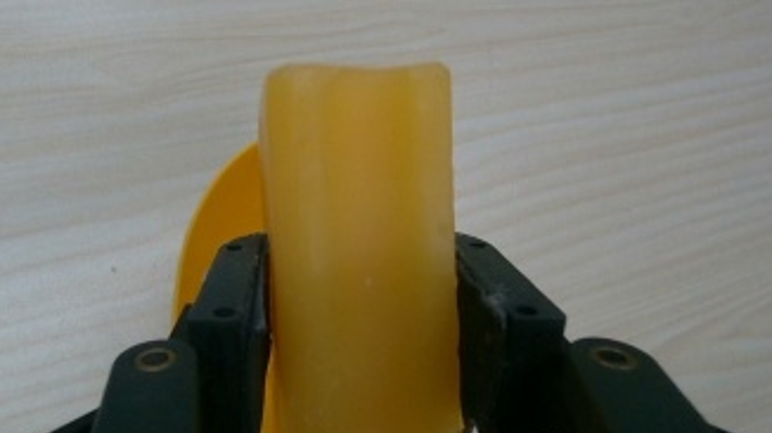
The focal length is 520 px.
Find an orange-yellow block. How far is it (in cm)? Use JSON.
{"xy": [354, 254], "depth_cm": 8.0}
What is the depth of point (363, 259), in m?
0.08
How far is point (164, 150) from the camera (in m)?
0.19
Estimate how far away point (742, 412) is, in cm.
22.3
